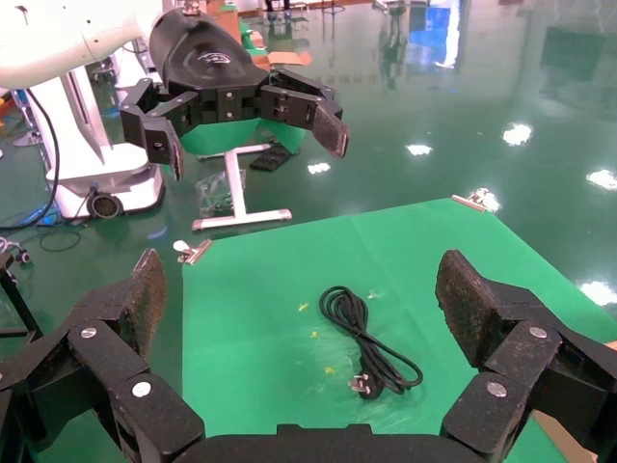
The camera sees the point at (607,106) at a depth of 2.91m.
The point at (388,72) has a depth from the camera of 3.54m.
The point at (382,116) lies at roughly 2.93m from the camera.
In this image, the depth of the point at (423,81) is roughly 3.41m.
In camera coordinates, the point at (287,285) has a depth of 0.69m.
